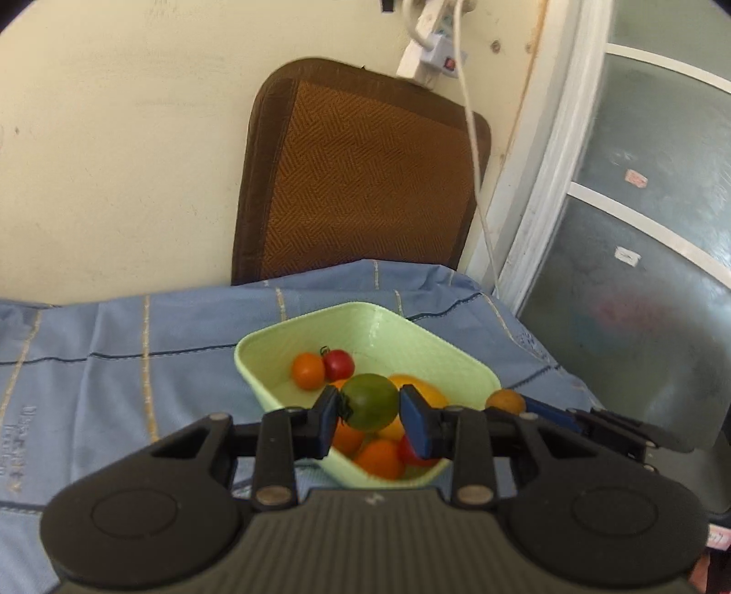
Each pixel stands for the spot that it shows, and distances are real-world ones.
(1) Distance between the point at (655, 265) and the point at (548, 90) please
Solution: 33.9 centimetres.
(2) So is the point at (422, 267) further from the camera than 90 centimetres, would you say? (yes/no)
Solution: No.
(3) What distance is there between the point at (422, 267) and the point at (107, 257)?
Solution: 44.7 centimetres.
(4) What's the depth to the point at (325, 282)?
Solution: 43.7 centimetres.
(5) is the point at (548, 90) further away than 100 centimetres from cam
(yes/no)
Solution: No.
